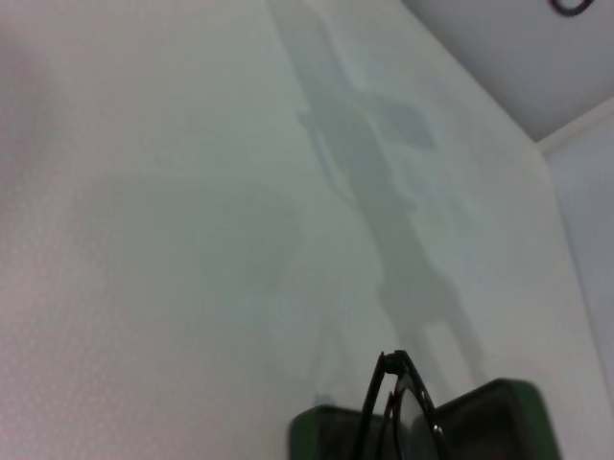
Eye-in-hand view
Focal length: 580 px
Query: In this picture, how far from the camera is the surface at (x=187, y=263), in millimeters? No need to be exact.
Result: 229 mm
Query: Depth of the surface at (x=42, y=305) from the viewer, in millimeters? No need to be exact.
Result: 183 mm
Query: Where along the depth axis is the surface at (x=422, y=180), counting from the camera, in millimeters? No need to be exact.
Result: 403 mm
